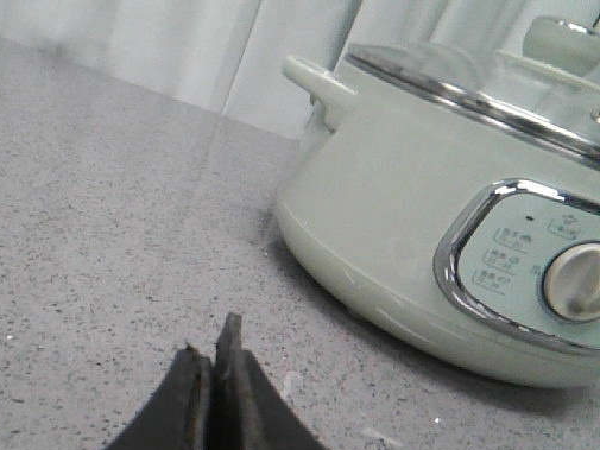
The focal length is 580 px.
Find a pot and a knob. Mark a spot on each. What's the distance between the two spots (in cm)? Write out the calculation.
Pot: at (440, 198), depth: about 29.2 cm
Knob: at (572, 278), depth: about 27.5 cm
Gap across the image: about 6.7 cm
Depth gap = 29.2 - 27.5 = 1.7 cm
Distance = sqrt(gap across the image^2 + depth gap^2) = sqrt(6.7^2 + 1.7^2) = 6.9 cm
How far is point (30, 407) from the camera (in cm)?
20.3
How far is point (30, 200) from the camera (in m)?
0.348
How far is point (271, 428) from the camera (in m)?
0.081
